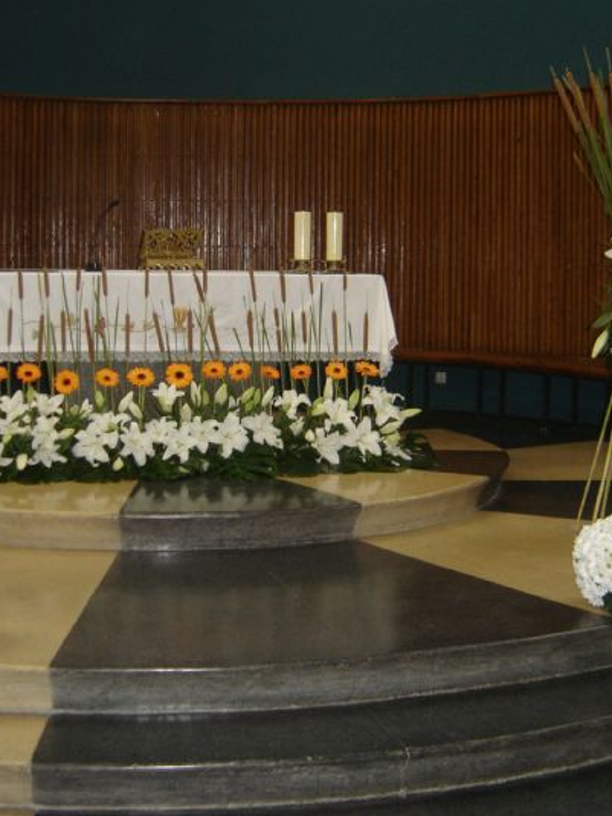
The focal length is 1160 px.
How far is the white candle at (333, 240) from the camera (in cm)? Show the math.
Edges: (334, 210), (334, 265)
True size ~ 25.5 cm
Size in the image = 265 - 210 = 55 px
Distance = focal length * true size / size in the image = 1160 * 25.5 / 55 = 537.8 cm
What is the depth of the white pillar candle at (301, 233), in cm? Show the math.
Edges: (303, 210), (302, 263)
True size ~ 25.0 cm
Size in the image = sqrt((303 - 302)**2 + (263 - 210)**2) = 53 px
Distance = focal length * true size / size in the image = 1160 * 25.0 / 53 = 547.2 cm
